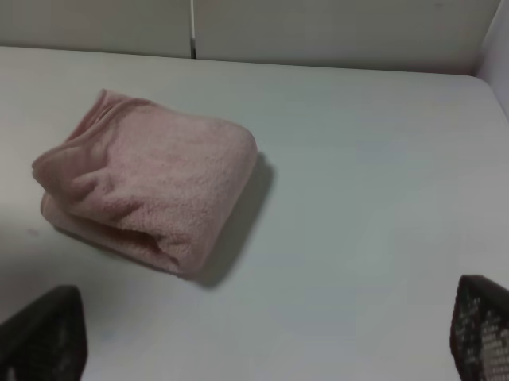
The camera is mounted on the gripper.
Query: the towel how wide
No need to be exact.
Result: 161 millimetres
